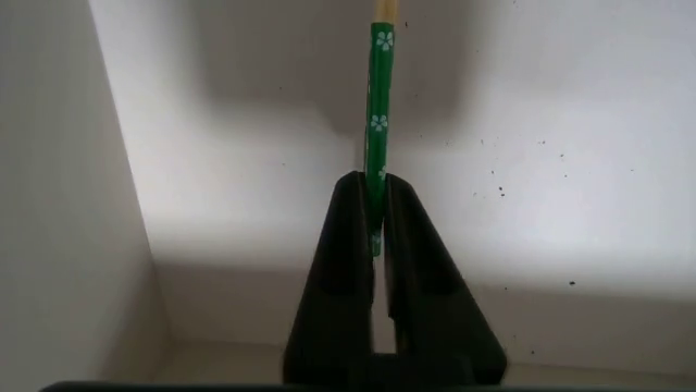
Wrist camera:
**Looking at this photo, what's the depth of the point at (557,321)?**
Around 20 cm.

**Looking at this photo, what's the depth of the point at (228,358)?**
Around 20 cm.

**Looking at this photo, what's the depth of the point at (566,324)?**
Around 20 cm.

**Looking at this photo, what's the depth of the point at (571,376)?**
Around 21 cm.

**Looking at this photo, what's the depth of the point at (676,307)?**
Around 19 cm.

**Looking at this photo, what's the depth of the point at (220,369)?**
Around 20 cm.

